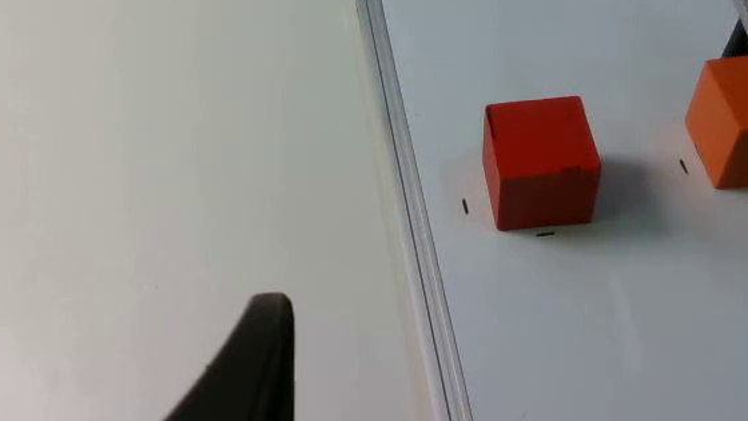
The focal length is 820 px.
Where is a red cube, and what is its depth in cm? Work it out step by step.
Pixel: (541, 162)
Endpoints: (536, 100), (547, 224)
Apparent size = √((547 - 536)² + (224 - 100)²) = 124 px
Physical size ≈ 6.7 cm
Depth = focal length × physical size / apparent size = 820 × 6.7 / 124 = 44.3 cm
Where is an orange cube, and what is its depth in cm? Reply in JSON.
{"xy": [725, 122], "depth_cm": 43.0}
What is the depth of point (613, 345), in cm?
40.1
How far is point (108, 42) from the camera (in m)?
0.585
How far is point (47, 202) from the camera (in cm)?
49.3
